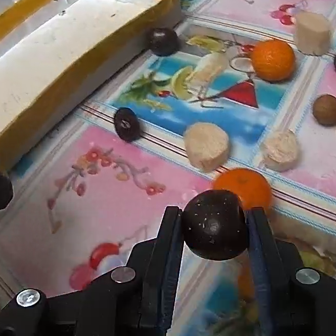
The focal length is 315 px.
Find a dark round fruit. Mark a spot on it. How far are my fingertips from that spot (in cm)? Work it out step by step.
Where the fingertips would meet: pixel (213, 221), depth ≈ 12.9 cm
Dark round fruit: pixel (216, 225), depth ≈ 10.9 cm
Ahead = object depth - fingertip depth = 10.9 - 12.9 = -2.0 cm
Right of the fingertips ≈ 0.1 cm
Down from the fingertips ≈ -0.4 cm
Straight-line distance = √(ahead² + right² + down²) = √((-2.0)² + 0.1² + (-0.4)²) = 2.0 cm
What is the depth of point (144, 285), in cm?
7.5
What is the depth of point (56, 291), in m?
0.155
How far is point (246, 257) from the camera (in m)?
0.165
